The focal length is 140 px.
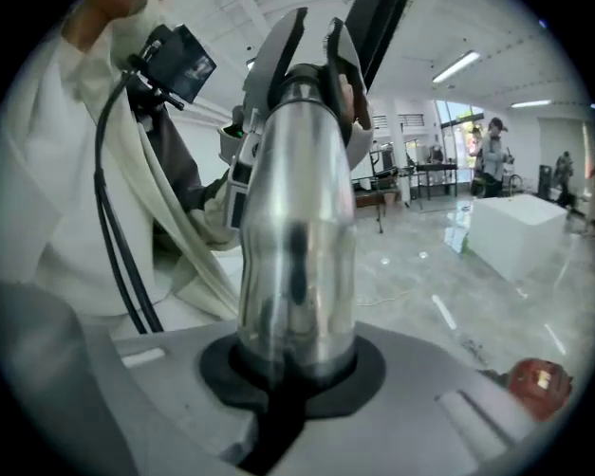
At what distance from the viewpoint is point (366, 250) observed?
171.5 centimetres

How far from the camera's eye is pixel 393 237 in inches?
70.56

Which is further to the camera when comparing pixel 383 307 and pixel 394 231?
pixel 394 231

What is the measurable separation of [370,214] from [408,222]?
0.891m

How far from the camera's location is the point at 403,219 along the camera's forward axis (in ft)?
7.220

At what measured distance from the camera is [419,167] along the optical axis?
2544 mm

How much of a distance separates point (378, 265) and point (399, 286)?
37.8 cm

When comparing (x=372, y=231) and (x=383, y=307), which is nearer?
(x=383, y=307)

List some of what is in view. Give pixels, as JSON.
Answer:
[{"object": "wand", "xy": [377, 33]}]

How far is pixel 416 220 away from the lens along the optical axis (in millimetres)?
2018

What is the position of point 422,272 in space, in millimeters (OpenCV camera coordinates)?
(1181, 326, 1079)

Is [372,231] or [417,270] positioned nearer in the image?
[417,270]

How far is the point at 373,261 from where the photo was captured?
1.489 meters

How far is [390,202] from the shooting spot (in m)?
3.163

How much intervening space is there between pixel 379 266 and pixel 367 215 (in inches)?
70.40

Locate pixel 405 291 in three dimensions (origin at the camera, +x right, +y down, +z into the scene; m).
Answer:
(0.902, 0.447, 0.988)

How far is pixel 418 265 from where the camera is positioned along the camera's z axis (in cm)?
117.4

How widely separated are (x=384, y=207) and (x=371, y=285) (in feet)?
8.489
